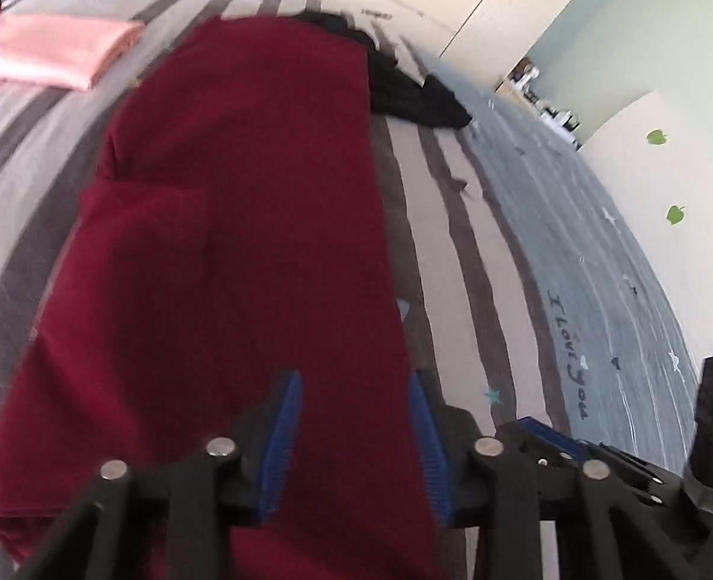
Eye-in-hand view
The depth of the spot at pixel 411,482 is 21.7 cm.
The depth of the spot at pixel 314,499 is 18.5 cm.
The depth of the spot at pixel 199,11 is 46.6 cm.
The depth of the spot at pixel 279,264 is 26.8 cm.
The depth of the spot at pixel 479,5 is 126.4 cm.
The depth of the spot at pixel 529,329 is 39.6 cm.
